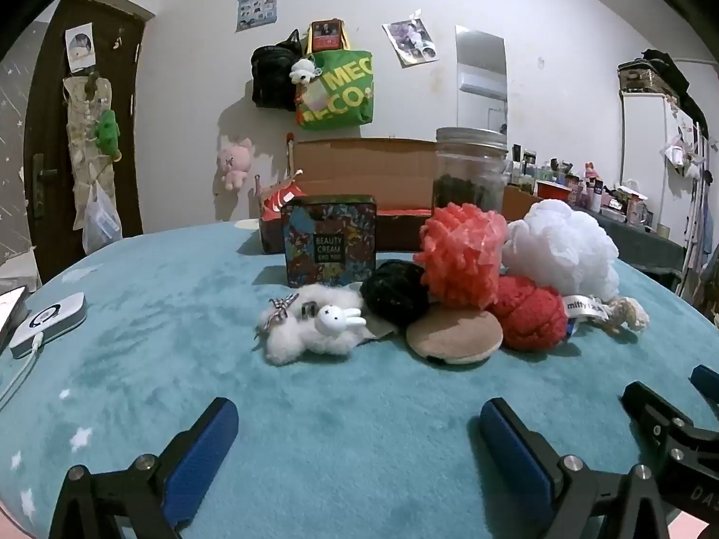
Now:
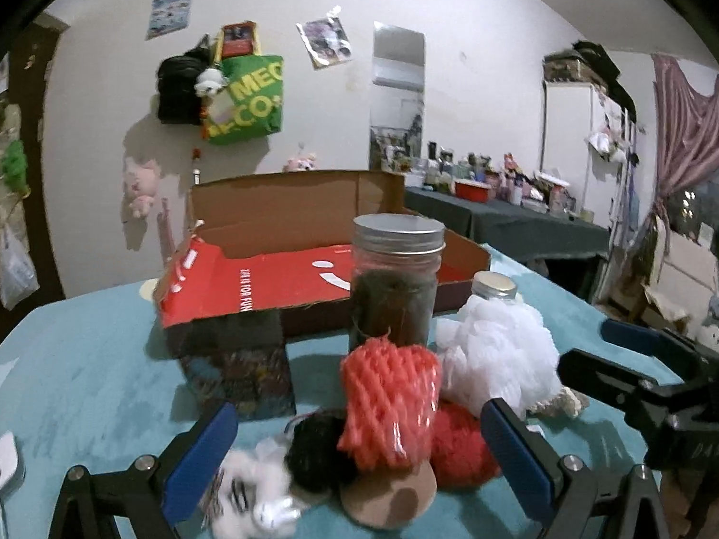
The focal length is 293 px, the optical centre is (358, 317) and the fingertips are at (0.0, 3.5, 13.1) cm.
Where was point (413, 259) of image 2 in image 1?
[483, 152]
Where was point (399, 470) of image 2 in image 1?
[468, 302]
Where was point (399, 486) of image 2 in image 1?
[466, 322]
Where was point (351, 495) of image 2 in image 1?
[418, 329]
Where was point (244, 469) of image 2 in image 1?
[318, 294]
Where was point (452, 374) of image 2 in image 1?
[517, 239]
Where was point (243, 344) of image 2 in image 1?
[340, 200]
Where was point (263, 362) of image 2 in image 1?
[355, 219]
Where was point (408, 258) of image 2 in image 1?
[479, 150]
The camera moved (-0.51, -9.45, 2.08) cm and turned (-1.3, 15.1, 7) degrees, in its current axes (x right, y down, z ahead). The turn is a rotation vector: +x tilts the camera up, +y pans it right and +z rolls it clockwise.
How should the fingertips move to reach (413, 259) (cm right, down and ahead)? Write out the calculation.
In image 1: (483, 152)
Lens distortion: too large to triangulate
Depth ≈ 15.8 cm
Right of the camera ≈ 3.1 cm
Down from the camera ≈ -3.2 cm
From the fingertips = (right, down, depth) - fingertips = (3.1, -3.2, 15.8) - (0.0, 3.5, 13.1) = (3.1, -6.7, 2.7) cm
Is that point where the fingertips would close? no
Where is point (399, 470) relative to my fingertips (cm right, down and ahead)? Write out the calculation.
In image 1: (468, 302)
Lens distortion: too large to triangulate
Depth ≈ 14.2 cm
Right of the camera ≈ 2.2 cm
Down from the camera ≈ 8.3 cm
From the fingertips = (right, down, depth) - fingertips = (2.2, 8.3, 14.2) - (0.0, 3.5, 13.1) = (2.2, 4.8, 1.1) cm
Is that point where the fingertips would close? no
